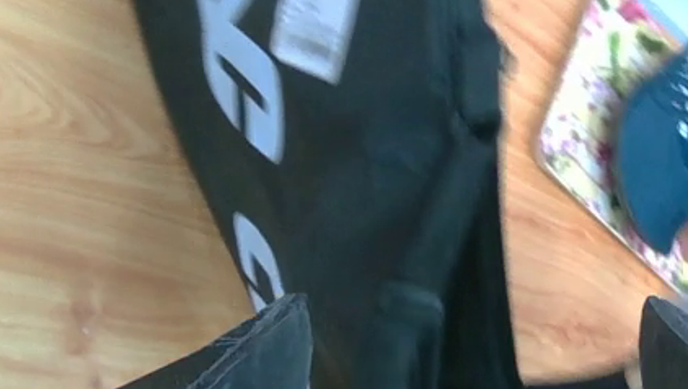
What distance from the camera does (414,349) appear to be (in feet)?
0.82

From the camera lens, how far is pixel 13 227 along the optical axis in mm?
366

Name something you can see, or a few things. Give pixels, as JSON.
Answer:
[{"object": "racket cover", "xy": [331, 150]}]

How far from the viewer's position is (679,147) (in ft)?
2.06

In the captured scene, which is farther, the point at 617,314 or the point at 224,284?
the point at 617,314

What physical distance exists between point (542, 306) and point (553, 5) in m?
0.26

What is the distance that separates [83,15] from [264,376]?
319 mm

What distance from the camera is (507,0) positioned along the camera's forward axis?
0.56 m

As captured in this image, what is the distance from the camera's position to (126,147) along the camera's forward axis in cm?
39.5

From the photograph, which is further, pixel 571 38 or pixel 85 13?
pixel 571 38

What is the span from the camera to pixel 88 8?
1.283ft

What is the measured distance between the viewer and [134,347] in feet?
1.28

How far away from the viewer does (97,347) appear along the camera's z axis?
38.0cm

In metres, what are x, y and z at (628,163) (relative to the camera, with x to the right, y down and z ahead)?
(0.251, -0.028, 0.592)

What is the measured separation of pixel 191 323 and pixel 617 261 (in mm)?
396

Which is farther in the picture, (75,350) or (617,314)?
(617,314)

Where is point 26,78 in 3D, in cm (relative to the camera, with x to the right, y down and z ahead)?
(-14.8, -5.5, 37.3)

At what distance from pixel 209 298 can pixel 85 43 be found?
0.15m
